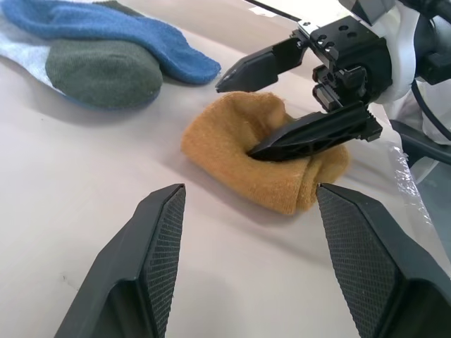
What's the z-distance of the dark grey-green sock at (107, 74) from the camera in centimeters? Leave out the unit.
Answer: 17.7
Determine the physical width of the dark grey-green sock at (107, 74). I need it in centimeters. Leave out the unit.
Answer: 7.0
